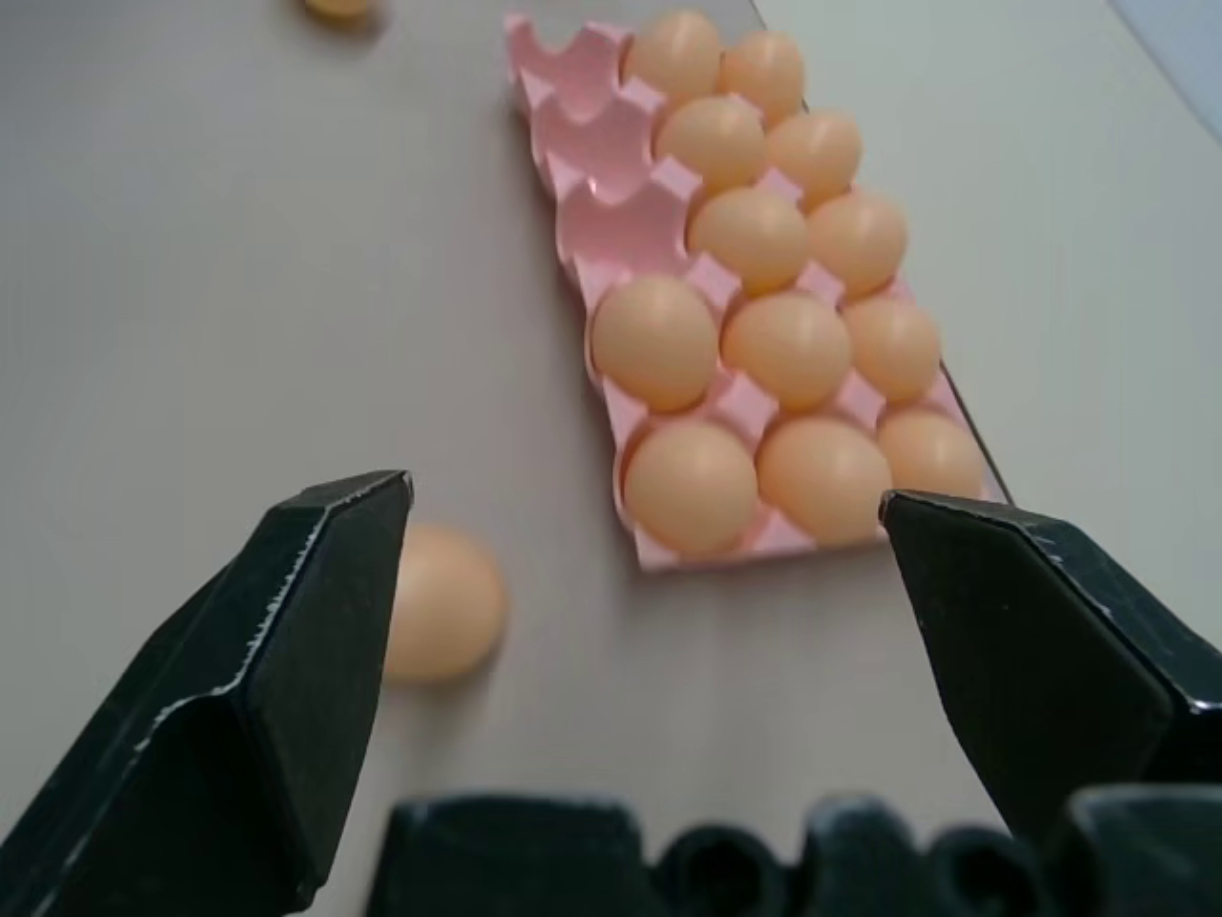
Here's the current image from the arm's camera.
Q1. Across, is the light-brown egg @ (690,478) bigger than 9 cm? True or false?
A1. false

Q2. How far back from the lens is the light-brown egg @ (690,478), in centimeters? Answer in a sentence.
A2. Relative to the camera, the light-brown egg @ (690,478) sits at a depth of 20.6 cm.

